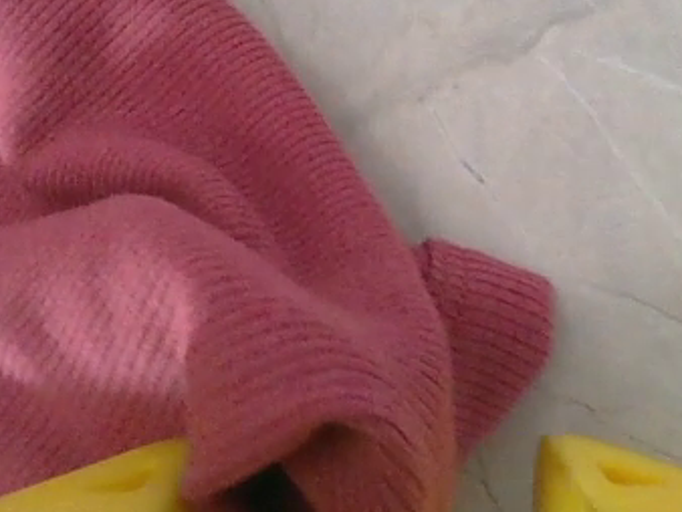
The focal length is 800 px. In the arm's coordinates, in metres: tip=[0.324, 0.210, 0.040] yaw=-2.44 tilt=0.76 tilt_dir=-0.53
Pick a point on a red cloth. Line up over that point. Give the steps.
Red cloth: pixel (313, 361)
Spot straight below the gripper: (374, 478)
Offset right in the picture ≈ -0.002 m
Offset up in the picture ≈ 0.013 m
Picture right, in the arm's axes = (cos(yaw), sin(yaw)) = (cos(-2.44), sin(-2.44)) = (-0.764, -0.645)
Picture up, in the arm's axes = (-sin(yaw), cos(yaw)) = (0.645, -0.764)
Move = offset right × picture right + offset up × picture up = -0.002 × (-0.764, -0.645) + 0.013 × (0.645, -0.764) = (0.010, -0.009) m
Target = tip + move = (0.324, 0.210) + (0.010, -0.009) = (0.334, 0.201) m
Distance to move = √(0.010² + (-0.009)²) = 0.013 m
Lined up before the move (within 0.02 m)? 0.013 < 0.02, so yes
